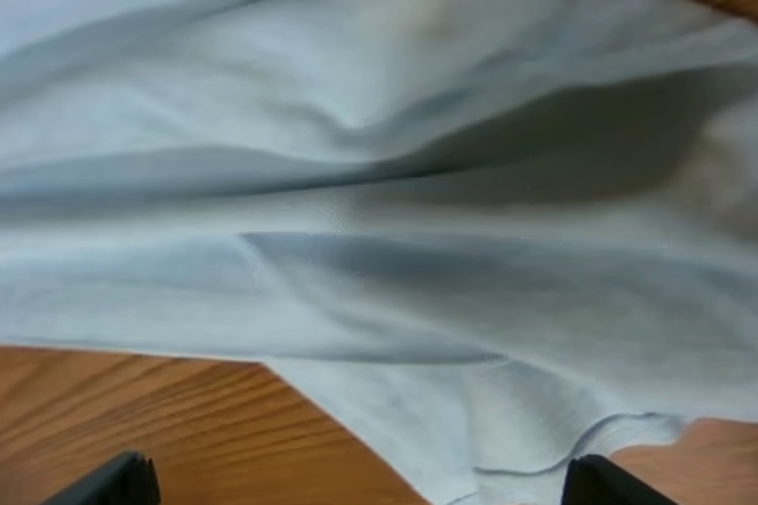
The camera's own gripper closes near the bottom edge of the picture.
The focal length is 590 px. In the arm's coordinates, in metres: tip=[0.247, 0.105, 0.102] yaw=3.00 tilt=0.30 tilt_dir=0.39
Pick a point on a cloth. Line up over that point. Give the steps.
Cloth: pixel (442, 174)
Going straight down, the gripper lands at: (460, 173)
Error right in the picture ≈ -0.006 m
Error up in the picture ≈ -0.001 m
Picture right, in the arm's axes = (cos(yaw), sin(yaw)) = (cos(3.00), sin(3.00)) = (-0.990, 0.141)
Picture up, in the arm's axes = (-sin(yaw), cos(yaw)) = (-0.141, -0.990)
Move = error right * picture right + error up * picture up = -0.006 * (-0.990, 0.141) + (-0.001) * (-0.141, -0.990) = (0.006, 0.000) m
Target = tip + move = (0.247, 0.105) + (0.006, 0.000) = (0.253, 0.105) m
Distance to move = sqrt(0.006^2 + 0.000^2) = 0.006 m
Lined up before moving (within 0.02 m)? 0.006 < 0.02, so yes
